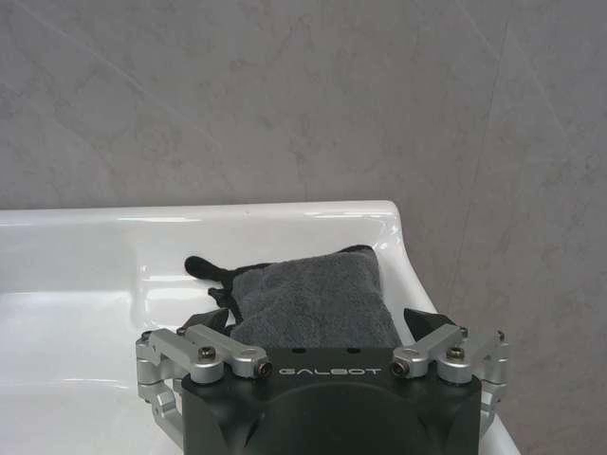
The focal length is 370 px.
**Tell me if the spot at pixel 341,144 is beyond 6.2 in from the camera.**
Yes

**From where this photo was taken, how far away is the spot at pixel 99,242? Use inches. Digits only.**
11.7

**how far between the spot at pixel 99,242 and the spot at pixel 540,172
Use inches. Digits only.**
15.4

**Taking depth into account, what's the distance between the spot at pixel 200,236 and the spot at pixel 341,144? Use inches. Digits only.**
5.5

